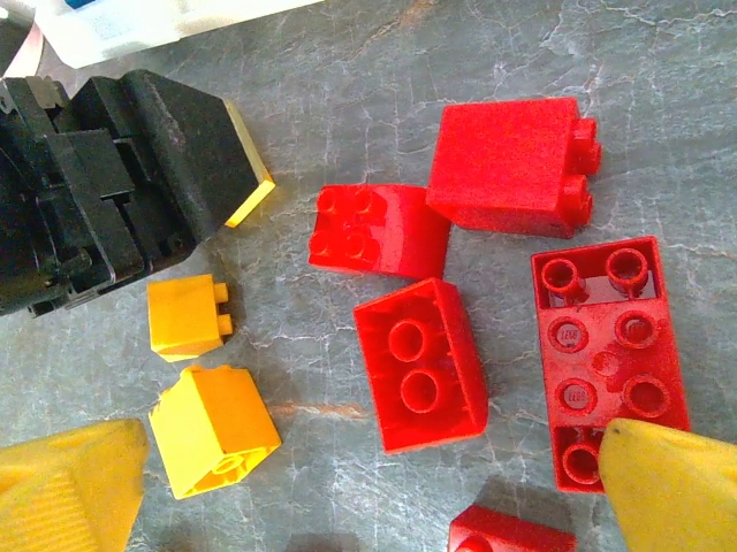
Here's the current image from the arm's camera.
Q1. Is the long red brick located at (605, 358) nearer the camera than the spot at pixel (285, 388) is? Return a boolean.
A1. true

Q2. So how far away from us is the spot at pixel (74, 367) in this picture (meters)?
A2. 0.285 meters

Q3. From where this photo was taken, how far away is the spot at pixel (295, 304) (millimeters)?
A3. 197 millimeters

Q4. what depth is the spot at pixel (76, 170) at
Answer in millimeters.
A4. 123 millimeters

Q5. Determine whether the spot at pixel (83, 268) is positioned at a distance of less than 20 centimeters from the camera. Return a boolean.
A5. true

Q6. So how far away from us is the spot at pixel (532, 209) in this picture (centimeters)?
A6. 12.0 centimeters

